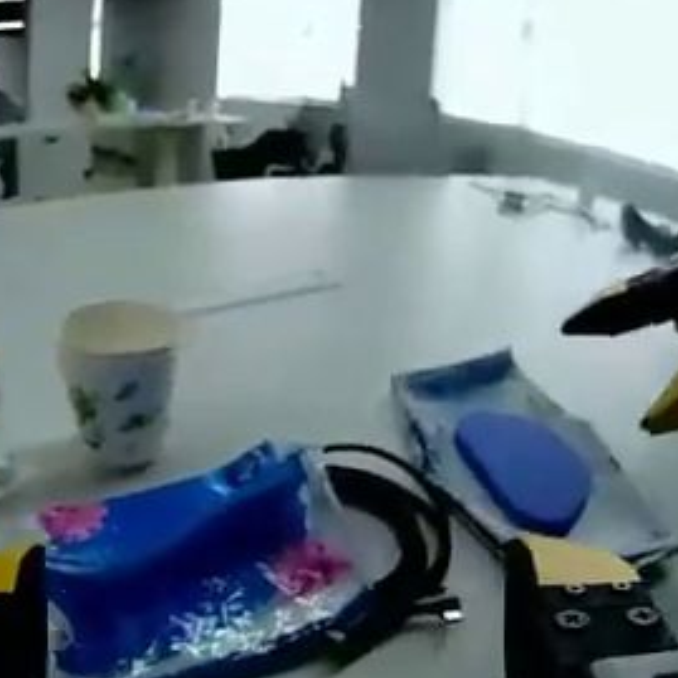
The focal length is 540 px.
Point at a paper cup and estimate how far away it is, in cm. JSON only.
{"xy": [97, 369], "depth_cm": 25.8}
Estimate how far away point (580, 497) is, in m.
0.261
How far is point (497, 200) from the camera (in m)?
1.204
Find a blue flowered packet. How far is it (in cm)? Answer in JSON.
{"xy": [187, 586], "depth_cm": 19.9}
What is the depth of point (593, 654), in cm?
5.9
